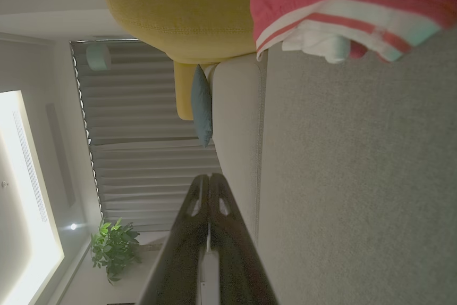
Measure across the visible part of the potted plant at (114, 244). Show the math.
Physical size ≈ 73.0 cm
Edge pixels: (113, 225), (117, 280)
Apparent size = √((117 − 113)² + (280 − 225)²) = 55 px
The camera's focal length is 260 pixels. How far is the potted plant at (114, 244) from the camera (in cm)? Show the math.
Depth = focal length × physical size ÷ apparent size = 260 × 73.0 ÷ 55 = 345.1 cm
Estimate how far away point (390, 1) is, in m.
0.091
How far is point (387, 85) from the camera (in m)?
0.149
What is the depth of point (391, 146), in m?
0.149
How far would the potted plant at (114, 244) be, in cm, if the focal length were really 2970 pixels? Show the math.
Depth = focal length × physical size ÷ apparent size = 2970 × 73.0 ÷ 55 = 3942.0 cm
